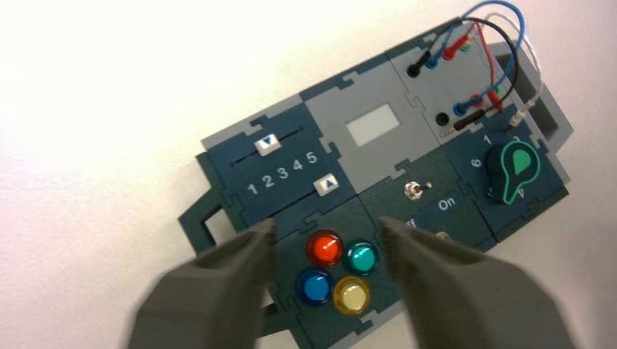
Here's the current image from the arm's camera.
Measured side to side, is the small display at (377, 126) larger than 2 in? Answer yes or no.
No
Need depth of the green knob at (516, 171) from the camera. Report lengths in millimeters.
Approx. 292 mm
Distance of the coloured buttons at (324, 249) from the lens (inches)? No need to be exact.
Approx. 11 in
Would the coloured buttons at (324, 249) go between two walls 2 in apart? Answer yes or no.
Yes
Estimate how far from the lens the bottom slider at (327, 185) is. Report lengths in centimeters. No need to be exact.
Approx. 27 cm
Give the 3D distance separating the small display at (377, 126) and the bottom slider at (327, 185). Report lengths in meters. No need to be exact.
Approx. 0.08 m
